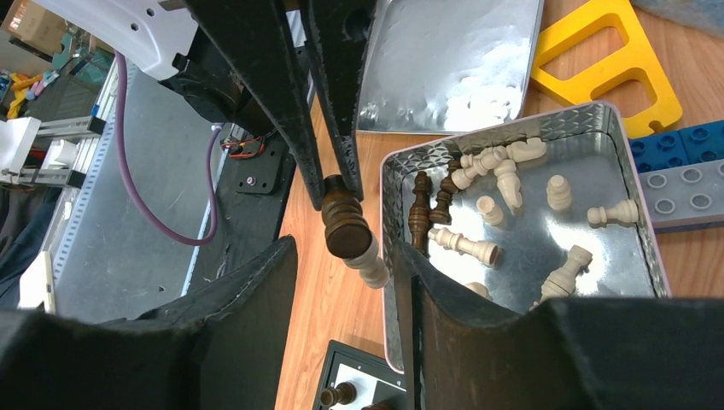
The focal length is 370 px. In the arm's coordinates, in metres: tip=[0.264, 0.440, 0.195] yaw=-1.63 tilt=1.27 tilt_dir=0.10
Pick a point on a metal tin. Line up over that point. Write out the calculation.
Metal tin: pixel (589, 157)
Going straight down, the gripper lands at: (449, 293)
Gap right in the image ~ 0.117 m
Gap up in the image ~ 0.092 m
Image right, in the arm's axes = (cos(yaw), sin(yaw)) = (cos(-1.63), sin(-1.63)) = (-0.059, -0.998)
Image up, in the arm's axes = (-sin(yaw), cos(yaw)) = (0.998, -0.059)
Move = gap right * image right + gap up * image up = 0.117 * (-0.059, -0.998) + 0.092 * (0.998, -0.059) = (0.085, -0.122) m
New position = tip + move = (0.264, 0.440) + (0.085, -0.122) = (0.349, 0.318) m
Length of the move = sqrt(0.085**2 + (-0.122)**2) = 0.149 m
Lined up before the move (within 0.02 m)? 0.149 >= 0.02, so no
